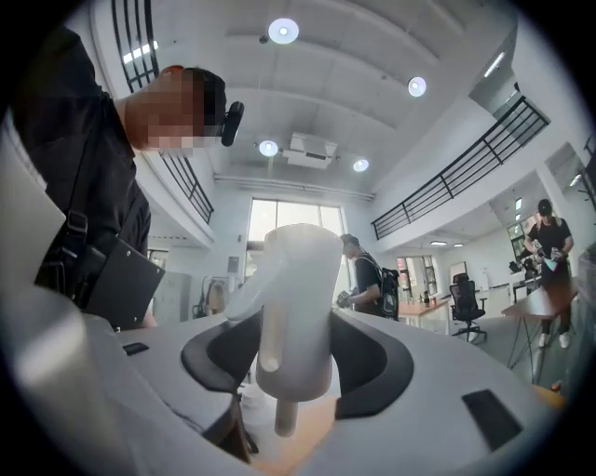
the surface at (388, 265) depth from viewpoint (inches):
261.0
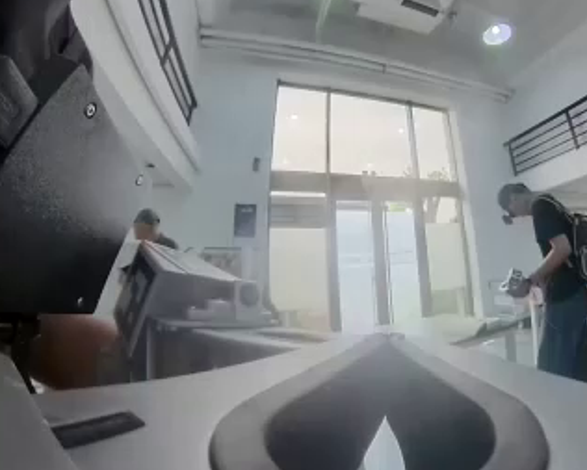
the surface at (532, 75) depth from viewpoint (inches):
189.6
